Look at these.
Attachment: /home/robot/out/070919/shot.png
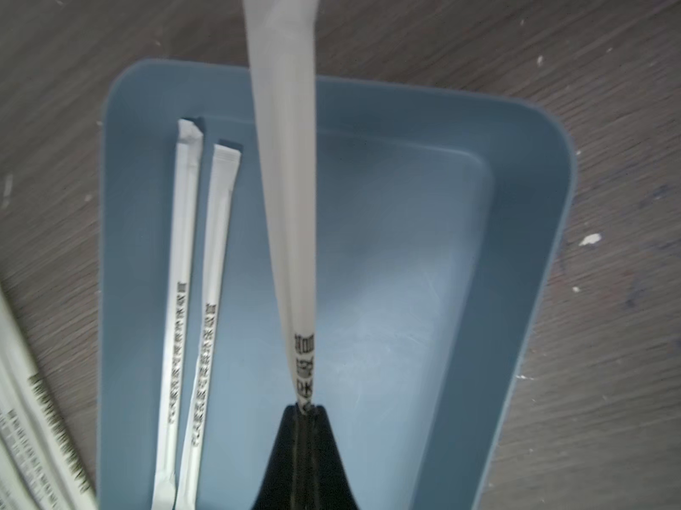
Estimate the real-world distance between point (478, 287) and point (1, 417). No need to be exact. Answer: 14 in
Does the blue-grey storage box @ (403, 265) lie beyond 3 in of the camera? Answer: Yes
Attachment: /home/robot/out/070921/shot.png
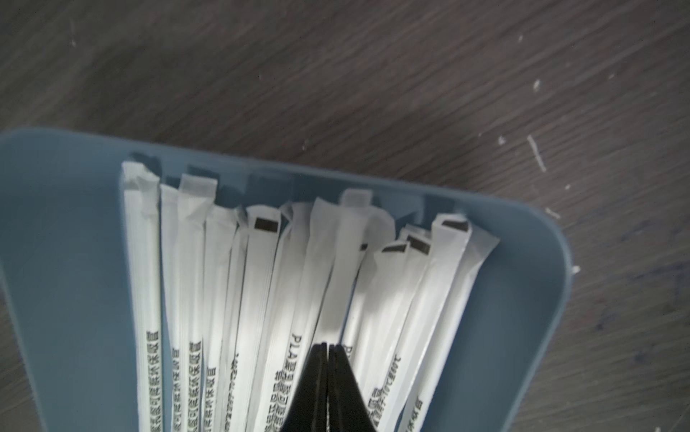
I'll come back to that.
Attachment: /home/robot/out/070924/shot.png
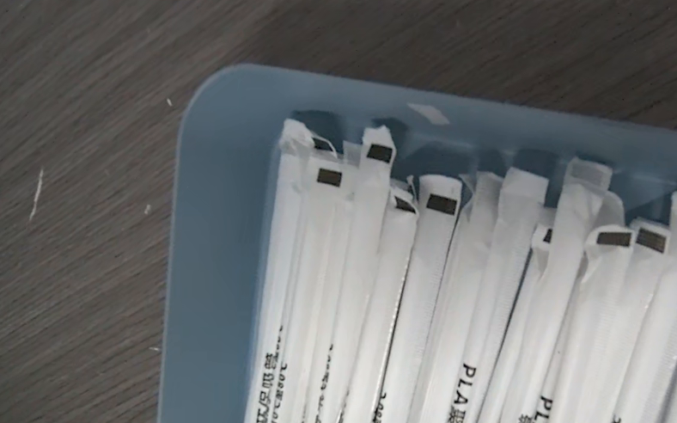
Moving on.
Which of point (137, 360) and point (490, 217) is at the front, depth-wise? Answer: Point (490, 217)
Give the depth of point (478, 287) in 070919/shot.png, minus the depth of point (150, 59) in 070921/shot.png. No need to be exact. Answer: 2 in
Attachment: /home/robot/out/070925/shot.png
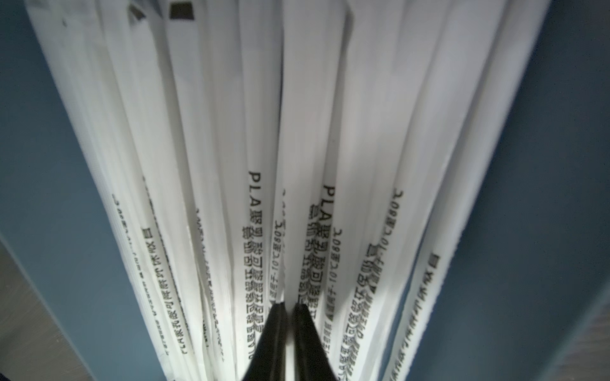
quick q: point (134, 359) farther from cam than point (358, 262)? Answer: Yes
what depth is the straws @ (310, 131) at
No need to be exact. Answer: 3 in
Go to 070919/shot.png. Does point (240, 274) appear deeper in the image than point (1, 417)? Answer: No
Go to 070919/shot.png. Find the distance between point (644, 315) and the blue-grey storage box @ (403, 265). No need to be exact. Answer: 4 in
